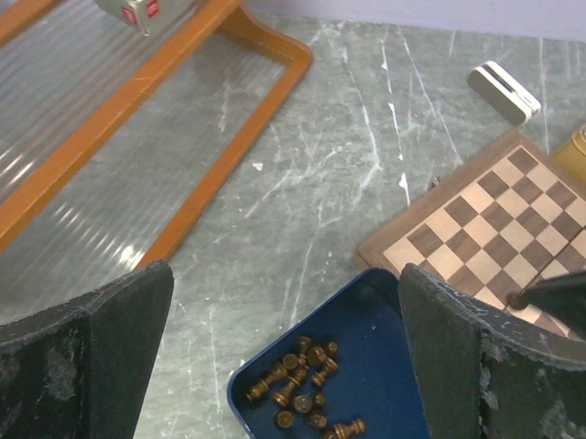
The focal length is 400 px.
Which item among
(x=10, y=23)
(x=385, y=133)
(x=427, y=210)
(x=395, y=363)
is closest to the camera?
(x=10, y=23)

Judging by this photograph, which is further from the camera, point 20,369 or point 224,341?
point 224,341

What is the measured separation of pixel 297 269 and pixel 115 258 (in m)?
0.187

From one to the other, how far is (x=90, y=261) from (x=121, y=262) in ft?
0.100

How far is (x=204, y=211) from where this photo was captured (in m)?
0.441

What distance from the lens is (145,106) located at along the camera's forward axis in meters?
0.491

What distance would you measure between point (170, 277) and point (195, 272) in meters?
0.267

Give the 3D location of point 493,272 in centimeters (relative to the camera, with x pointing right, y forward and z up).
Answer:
(21.5, 41.5, -5.6)

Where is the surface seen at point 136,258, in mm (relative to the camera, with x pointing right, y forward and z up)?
(-160, 408, -40)

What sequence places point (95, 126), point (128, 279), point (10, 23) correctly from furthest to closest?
point (10, 23), point (95, 126), point (128, 279)

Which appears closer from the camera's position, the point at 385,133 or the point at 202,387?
the point at 202,387

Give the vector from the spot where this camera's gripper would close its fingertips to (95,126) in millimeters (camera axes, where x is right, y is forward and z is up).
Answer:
(-139, 139, 86)

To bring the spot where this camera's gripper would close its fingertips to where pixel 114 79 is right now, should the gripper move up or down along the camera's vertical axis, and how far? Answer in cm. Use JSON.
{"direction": "up", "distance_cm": 12.9}

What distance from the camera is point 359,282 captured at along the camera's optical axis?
39.5 centimetres

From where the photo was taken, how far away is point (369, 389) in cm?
37.5

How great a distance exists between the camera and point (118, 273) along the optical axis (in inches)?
15.72

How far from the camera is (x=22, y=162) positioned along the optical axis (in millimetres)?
279

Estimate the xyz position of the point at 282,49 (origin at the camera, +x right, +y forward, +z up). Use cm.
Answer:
(-1.4, 52.6, 22.6)

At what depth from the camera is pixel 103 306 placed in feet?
0.326

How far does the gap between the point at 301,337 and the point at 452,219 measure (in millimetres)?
213

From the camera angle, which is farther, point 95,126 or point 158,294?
point 95,126

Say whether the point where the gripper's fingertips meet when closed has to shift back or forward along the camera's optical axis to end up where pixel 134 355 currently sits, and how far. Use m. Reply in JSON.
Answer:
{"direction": "back", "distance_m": 0.033}

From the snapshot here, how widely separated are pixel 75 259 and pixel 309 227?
9.60 inches

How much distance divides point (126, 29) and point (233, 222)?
20.8 centimetres

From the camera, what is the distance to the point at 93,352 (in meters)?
0.094

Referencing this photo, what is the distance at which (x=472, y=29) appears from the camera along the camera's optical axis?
621mm

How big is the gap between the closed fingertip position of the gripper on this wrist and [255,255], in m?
0.278
